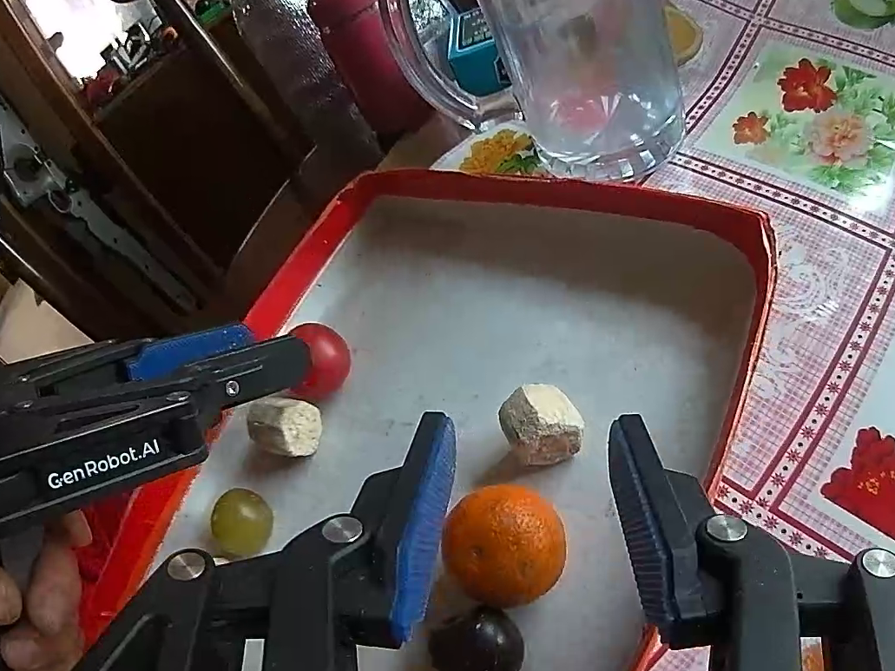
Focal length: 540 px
How broad is the pale chunk? Report lengths in inches. A rough figure will do.
Answer: Best guess: 1 inch.
Which one's nearer, the green grape or the red tomato?
Answer: The green grape.
Which is more close to camera, the dark plum or the red-rimmed tray?
Answer: The dark plum is closer.
